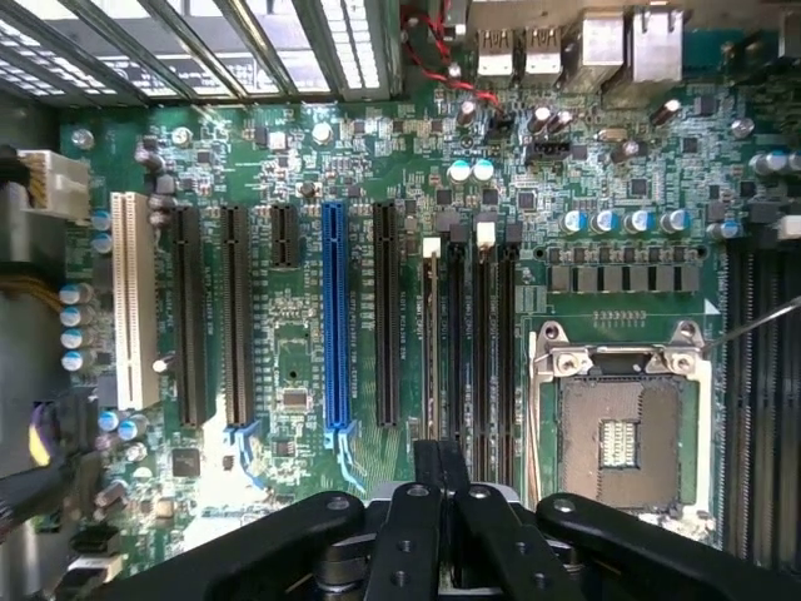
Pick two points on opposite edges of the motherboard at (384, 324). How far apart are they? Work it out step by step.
Actual size ~ 27.1 cm
Edge pixels: (65, 341), (725, 307)
Size in pixels = sqrt((725 - 65)**2 + (341 - 307)**2) = 661 px
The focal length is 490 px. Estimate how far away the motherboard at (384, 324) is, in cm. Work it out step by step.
Distance from the camera = focal length * actual size / size in pixels = 490 * 27.1 / 661 = 20.1 cm
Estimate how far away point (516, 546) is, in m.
0.085
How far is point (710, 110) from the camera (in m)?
0.198
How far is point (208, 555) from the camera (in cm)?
8.2
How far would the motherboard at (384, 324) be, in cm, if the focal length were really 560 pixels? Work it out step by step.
Distance from the camera = focal length * actual size / size in pixels = 560 * 27.1 / 661 = 23.0 cm
